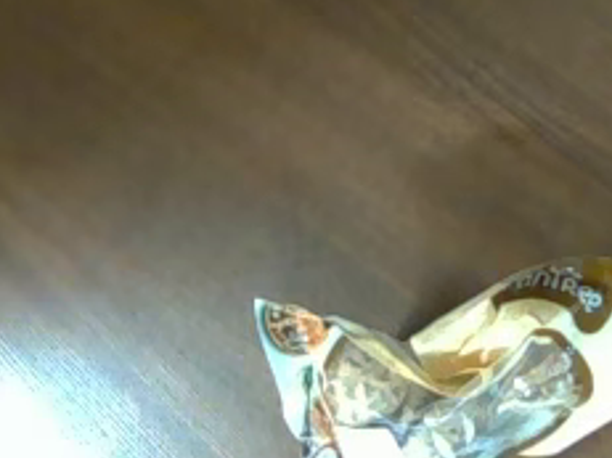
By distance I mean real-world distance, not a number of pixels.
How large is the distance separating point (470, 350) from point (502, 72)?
0.532ft

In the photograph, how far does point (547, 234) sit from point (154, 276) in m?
0.22

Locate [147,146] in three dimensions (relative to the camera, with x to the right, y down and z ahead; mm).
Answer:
(-94, -50, 533)

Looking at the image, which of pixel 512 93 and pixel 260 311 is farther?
pixel 512 93

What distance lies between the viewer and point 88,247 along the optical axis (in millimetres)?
532

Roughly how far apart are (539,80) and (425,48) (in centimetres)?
6.9

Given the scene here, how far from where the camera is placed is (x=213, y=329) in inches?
19.40

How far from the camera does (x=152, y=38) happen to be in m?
0.55

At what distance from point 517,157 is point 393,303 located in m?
0.10

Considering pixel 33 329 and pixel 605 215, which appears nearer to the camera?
pixel 605 215

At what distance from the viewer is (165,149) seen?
529 mm

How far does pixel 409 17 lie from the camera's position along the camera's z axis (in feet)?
1.61

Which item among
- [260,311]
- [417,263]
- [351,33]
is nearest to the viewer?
[260,311]

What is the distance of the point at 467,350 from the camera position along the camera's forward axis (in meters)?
0.40

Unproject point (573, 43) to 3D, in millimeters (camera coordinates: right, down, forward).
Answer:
(148, -102, 455)

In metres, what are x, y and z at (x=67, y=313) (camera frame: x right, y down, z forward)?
(-0.136, 0.048, 0.527)

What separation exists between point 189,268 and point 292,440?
0.374 ft

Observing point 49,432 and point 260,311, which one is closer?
point 260,311

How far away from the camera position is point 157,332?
1.655ft

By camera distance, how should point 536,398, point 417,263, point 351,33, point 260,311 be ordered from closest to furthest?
point 536,398, point 260,311, point 417,263, point 351,33

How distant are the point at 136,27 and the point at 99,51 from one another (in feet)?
0.09

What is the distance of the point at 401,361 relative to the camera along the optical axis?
0.40 m

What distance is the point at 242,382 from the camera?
1.577ft
